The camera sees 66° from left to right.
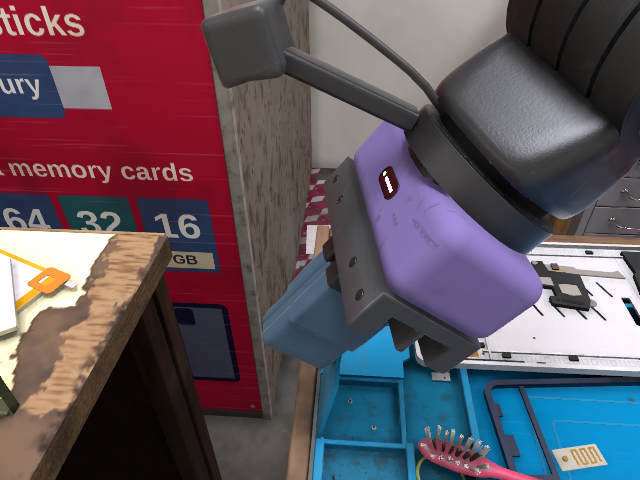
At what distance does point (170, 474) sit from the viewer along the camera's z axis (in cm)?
57.8

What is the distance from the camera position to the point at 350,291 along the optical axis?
0.180 m

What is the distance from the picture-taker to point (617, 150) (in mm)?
156

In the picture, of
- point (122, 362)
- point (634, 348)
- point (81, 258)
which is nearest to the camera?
point (634, 348)

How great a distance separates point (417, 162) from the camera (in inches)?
7.12

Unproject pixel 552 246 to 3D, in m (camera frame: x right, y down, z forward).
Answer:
(0.185, 0.005, 0.390)

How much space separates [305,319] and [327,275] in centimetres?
2.5

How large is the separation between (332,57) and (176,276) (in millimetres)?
1137

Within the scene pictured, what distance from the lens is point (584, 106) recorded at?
0.154m

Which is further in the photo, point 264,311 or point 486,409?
point 264,311

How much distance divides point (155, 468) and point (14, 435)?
36.5 centimetres

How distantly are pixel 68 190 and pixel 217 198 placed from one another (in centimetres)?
22.9

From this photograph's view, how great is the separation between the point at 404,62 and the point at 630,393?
0.255 metres

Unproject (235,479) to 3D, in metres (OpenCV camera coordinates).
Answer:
(-0.174, 0.492, 1.005)

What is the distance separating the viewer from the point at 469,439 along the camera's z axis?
9.92 inches

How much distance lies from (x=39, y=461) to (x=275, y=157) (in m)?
0.841

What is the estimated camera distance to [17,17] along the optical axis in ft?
1.927

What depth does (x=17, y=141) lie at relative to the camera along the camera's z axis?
696mm

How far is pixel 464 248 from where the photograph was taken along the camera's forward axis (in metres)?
0.154

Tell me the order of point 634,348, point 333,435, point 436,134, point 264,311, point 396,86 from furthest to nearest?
point 396,86
point 264,311
point 634,348
point 333,435
point 436,134

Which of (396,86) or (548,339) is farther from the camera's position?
(396,86)

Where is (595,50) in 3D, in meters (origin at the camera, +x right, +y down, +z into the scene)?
(0.081, -0.056, 0.144)

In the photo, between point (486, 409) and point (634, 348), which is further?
point (634, 348)
